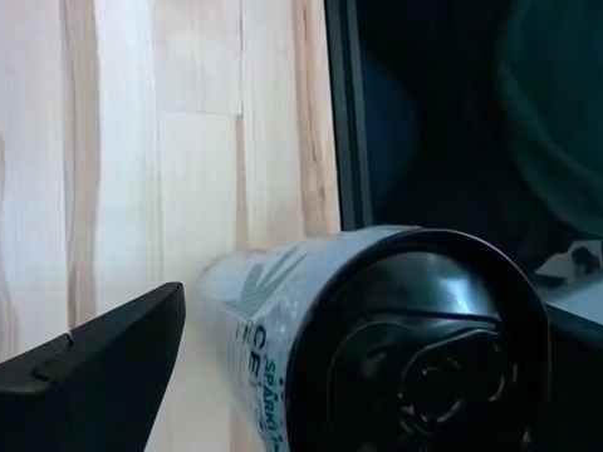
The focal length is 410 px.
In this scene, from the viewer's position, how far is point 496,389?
0.090 metres

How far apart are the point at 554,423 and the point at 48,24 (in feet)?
0.888

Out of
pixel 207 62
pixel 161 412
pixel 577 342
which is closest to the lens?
pixel 577 342

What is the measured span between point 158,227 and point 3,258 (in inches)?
2.87

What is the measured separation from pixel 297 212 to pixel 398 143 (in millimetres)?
296

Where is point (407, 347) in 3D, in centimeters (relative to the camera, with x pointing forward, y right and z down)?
(8.7, 2.3, 2.6)

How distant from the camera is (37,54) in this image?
20.8 cm

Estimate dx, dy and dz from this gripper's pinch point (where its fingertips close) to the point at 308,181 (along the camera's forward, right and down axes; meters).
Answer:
(0.161, -0.003, -0.050)

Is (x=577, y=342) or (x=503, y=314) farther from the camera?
(x=503, y=314)

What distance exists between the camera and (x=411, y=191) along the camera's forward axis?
0.509 meters

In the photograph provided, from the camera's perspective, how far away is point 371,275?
0.091m

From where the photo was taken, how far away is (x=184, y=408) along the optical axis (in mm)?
210

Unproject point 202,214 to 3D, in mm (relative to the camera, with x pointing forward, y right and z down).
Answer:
(234, -57, -7)

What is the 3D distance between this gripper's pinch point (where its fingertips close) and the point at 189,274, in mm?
134

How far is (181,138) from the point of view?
0.236 metres

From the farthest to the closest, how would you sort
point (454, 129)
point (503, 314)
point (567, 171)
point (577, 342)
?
point (454, 129) > point (567, 171) > point (503, 314) > point (577, 342)

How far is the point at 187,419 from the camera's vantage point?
0.210 m

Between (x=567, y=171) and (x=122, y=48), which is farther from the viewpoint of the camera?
(x=567, y=171)

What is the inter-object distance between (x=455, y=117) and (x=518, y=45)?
9.7 cm

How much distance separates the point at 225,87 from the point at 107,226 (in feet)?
0.369

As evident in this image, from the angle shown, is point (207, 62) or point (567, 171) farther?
point (567, 171)

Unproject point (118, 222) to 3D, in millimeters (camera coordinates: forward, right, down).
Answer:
(212, -97, -2)

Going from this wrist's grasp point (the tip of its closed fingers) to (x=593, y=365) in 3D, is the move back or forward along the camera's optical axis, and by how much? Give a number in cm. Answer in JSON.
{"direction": "back", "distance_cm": 4.0}

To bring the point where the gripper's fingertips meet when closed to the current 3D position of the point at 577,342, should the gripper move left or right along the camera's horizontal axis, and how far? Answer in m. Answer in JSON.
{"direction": "right", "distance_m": 0.042}

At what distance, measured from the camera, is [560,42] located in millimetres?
391

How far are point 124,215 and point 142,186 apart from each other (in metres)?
0.019

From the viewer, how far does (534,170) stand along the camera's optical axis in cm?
45.6
